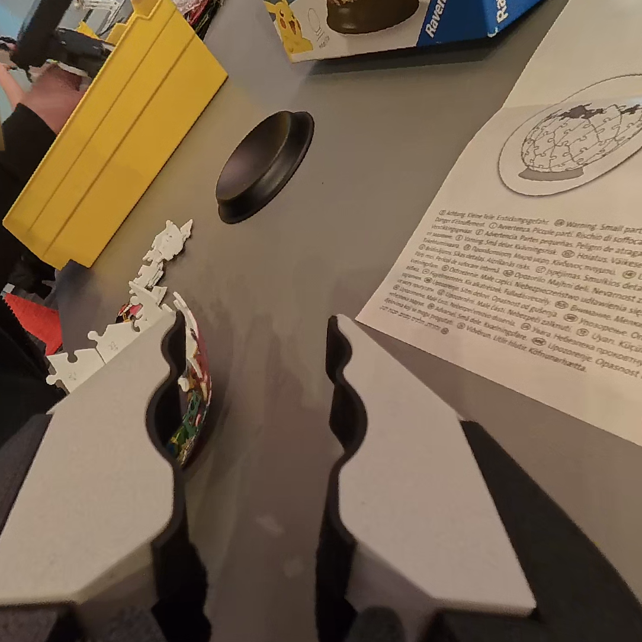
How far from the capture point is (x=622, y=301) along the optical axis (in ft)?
0.471

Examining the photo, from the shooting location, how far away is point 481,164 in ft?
0.678

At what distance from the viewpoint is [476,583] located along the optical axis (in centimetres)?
6.5

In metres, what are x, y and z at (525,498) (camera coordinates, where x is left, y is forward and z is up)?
(-0.032, 0.080, -0.029)

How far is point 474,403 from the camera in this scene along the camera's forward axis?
154 mm

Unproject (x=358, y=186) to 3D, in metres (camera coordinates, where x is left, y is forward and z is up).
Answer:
(-0.017, 0.257, 0.067)

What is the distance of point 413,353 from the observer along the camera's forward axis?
0.179 metres

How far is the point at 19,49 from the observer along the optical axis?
51.0 centimetres

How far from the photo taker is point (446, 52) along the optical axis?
0.267 metres

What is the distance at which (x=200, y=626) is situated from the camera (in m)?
0.172

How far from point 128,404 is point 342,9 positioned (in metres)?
0.276

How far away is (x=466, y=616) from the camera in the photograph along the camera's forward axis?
61 millimetres

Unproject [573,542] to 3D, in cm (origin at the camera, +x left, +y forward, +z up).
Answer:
(-3.6, 7.3, -3.3)
